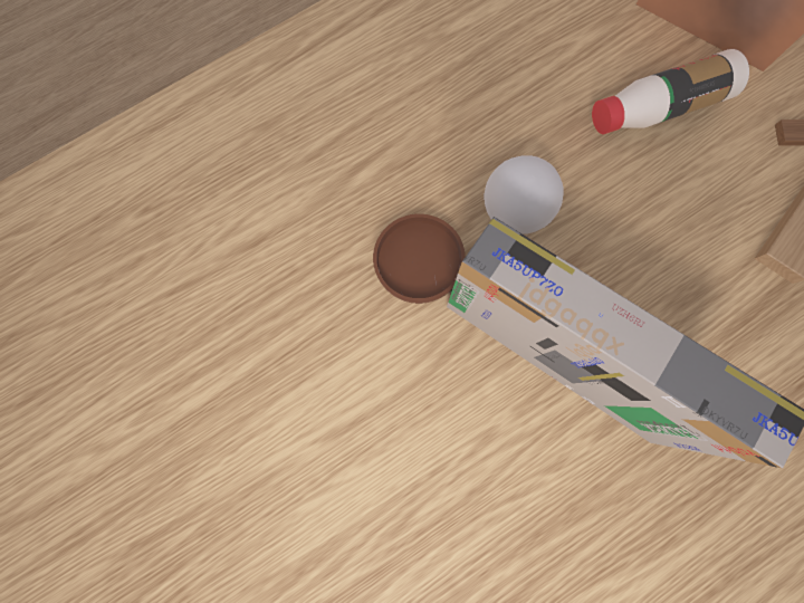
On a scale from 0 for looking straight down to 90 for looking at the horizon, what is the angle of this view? 12°.
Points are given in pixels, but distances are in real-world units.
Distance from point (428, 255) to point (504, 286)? 152 millimetres.
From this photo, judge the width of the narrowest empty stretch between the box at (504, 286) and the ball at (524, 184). 44 millimetres.
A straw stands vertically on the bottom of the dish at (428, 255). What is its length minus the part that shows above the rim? 10 millimetres.
